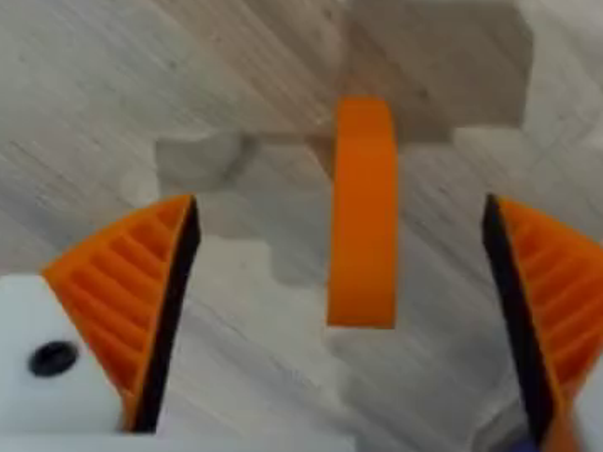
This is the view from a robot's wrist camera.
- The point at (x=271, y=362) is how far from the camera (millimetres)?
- 297 mm
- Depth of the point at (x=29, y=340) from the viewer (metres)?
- 0.153 m
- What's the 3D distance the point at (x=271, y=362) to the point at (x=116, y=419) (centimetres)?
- 16.5 cm
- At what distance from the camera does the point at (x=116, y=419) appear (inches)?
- 5.3 in
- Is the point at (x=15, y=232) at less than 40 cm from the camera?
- yes
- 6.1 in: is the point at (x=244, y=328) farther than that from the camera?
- yes
